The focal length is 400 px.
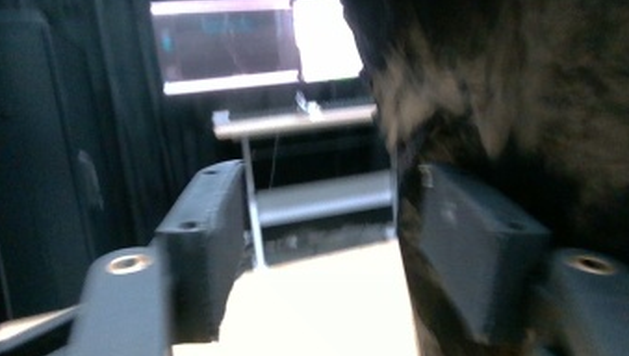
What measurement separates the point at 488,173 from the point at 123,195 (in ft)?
6.64

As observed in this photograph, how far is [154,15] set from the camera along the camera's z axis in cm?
157.2

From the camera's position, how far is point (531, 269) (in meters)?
0.07

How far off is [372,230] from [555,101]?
2.20 meters

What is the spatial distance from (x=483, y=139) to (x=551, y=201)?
0.061 ft

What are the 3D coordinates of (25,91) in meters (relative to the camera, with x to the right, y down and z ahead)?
(-0.867, -0.259, 1.153)

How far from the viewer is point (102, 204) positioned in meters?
1.50

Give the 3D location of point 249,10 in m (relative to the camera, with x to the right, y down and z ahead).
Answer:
(-0.278, -0.715, 1.689)

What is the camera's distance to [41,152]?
1.19 m

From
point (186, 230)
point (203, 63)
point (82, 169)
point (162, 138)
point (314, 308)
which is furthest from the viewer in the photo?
point (162, 138)

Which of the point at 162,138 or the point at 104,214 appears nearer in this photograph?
the point at 104,214

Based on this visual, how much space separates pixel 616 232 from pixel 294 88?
1978 mm

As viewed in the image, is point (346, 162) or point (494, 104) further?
point (346, 162)

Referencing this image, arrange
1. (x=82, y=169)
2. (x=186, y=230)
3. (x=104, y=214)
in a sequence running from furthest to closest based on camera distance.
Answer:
(x=104, y=214) > (x=82, y=169) > (x=186, y=230)

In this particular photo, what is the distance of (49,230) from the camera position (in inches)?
47.77

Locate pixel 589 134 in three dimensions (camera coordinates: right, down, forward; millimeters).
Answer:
(48, -8, 72)

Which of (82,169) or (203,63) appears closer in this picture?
(82,169)

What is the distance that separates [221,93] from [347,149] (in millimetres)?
690

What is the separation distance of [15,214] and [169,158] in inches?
31.56

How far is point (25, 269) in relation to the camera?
1.18m

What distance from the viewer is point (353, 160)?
6.912 ft

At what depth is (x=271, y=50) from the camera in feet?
5.74

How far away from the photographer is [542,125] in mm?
78
